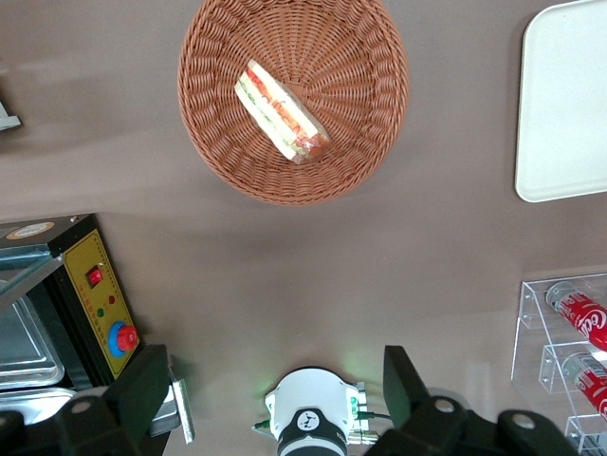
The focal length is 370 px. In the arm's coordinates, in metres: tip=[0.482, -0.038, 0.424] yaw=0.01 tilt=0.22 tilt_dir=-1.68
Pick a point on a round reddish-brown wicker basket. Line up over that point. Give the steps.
Round reddish-brown wicker basket: at (363, 142)
Spot straight below the gripper: (303, 164)
Error right in the image ~ 0.086 m
Error up in the image ~ 0.033 m
Image right, in the arm's axes = (cos(yaw), sin(yaw)) = (cos(0.01), sin(0.01)) = (1.000, 0.010)
Image up, in the arm's axes = (-sin(yaw), cos(yaw)) = (-0.010, 1.000)
Move = error right * image right + error up * image up = 0.086 * (1.000, 0.010) + 0.033 * (-0.010, 1.000) = (0.086, 0.034) m
New position = tip + move = (0.482, -0.038) + (0.086, 0.034) = (0.568, -0.004) m
Distance to move = sqrt(0.086**2 + 0.034**2) = 0.092 m
Lined up to begin with (within 0.02 m)? 0.092 >= 0.02, so no
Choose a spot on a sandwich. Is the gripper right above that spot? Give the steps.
Sandwich: at (282, 113)
Spot straight below the gripper: (303, 164)
Error right in the image ~ -0.021 m
Error up in the image ~ 0.079 m
Image right, in the arm's axes = (cos(yaw), sin(yaw)) = (cos(0.01), sin(0.01)) = (1.000, 0.010)
Image up, in the arm's axes = (-sin(yaw), cos(yaw)) = (-0.010, 1.000)
Move = error right * image right + error up * image up = -0.021 * (1.000, 0.010) + 0.079 * (-0.010, 1.000) = (-0.022, 0.079) m
New position = tip + move = (0.482, -0.038) + (-0.022, 0.079) = (0.460, 0.041) m
Distance to move = sqrt((-0.022)**2 + 0.079**2) = 0.082 m
Lined up (within 0.02 m)? 0.082 >= 0.02, so no
